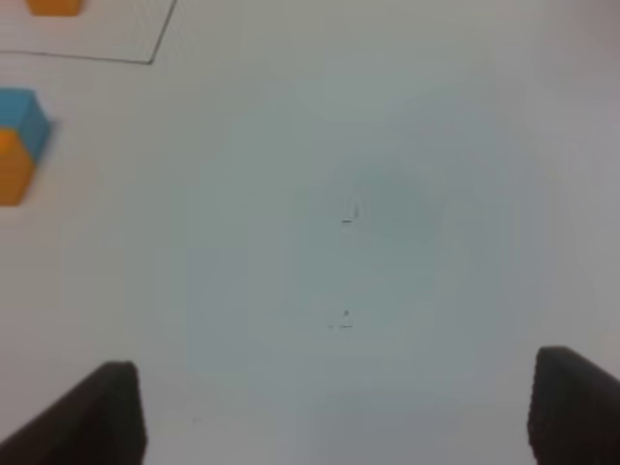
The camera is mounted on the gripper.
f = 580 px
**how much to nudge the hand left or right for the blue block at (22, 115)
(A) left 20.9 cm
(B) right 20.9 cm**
A

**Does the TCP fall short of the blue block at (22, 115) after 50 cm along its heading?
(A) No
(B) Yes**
A

